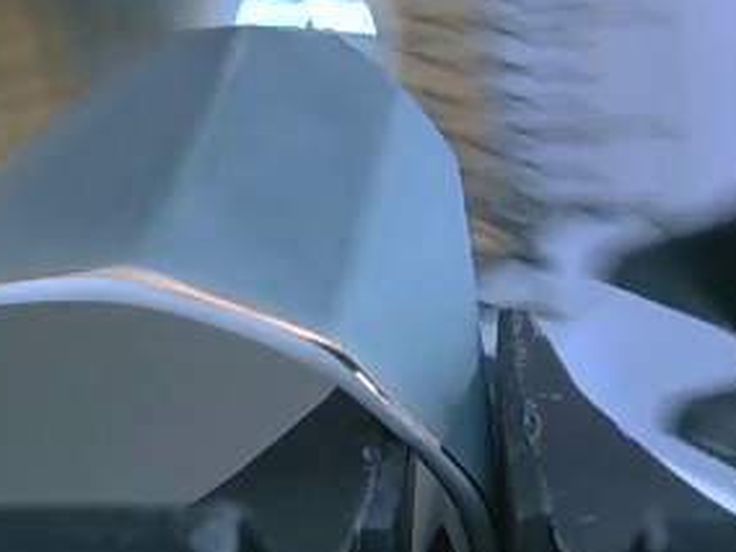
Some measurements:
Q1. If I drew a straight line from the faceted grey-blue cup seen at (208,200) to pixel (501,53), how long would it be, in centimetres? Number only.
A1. 71.3

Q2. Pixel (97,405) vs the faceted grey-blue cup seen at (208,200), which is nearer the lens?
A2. faceted grey-blue cup seen at (208,200)

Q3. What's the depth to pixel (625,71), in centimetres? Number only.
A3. 81.2

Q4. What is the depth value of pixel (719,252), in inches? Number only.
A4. 15.4

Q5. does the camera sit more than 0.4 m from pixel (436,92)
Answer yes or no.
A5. yes

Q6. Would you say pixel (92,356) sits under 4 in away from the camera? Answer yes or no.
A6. no

